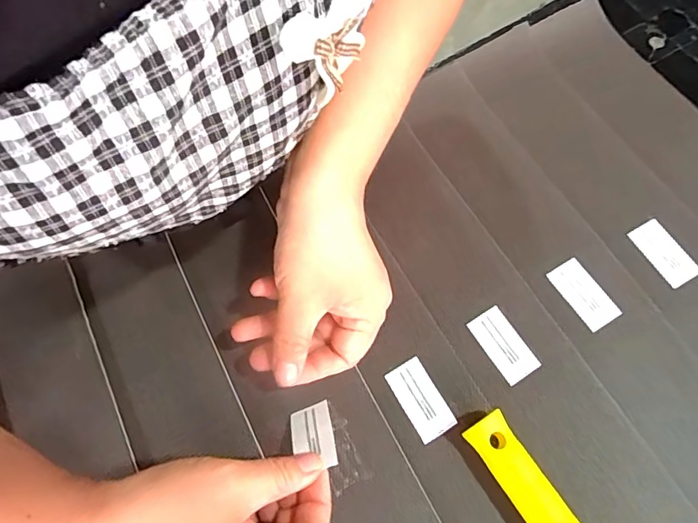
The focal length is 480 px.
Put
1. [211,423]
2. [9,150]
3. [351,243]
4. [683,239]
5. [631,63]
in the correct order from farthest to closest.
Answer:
1. [631,63]
2. [683,239]
3. [211,423]
4. [351,243]
5. [9,150]

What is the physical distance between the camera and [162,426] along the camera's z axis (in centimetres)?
31.9

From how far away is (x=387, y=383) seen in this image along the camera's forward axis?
32.3 cm

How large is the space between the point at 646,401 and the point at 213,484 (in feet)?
0.897

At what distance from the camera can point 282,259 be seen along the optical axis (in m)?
0.277

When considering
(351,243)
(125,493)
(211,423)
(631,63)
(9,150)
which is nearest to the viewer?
(9,150)

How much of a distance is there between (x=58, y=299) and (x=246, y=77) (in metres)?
0.257

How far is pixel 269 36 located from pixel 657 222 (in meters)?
0.318

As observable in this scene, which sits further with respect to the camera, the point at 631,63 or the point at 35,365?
the point at 631,63

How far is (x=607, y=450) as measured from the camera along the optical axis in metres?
0.303

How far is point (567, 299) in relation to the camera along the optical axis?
0.342 metres

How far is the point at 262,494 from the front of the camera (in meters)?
0.244

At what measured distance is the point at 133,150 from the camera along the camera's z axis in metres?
0.184

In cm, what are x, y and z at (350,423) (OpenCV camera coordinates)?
(0.1, 10.5, 31.3)

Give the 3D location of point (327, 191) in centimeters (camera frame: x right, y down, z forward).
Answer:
(-1.2, -4.0, 27.2)

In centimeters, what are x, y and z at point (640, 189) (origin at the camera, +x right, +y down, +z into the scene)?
(22.9, -5.7, 37.1)

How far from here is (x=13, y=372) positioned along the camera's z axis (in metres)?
0.341

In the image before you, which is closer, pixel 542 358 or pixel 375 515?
pixel 375 515

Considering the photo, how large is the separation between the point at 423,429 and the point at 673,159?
29.6cm

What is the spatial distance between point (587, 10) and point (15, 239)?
18.90 inches

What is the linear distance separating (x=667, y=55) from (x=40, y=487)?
54.7cm

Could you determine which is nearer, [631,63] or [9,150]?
[9,150]

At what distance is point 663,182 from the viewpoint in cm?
37.0
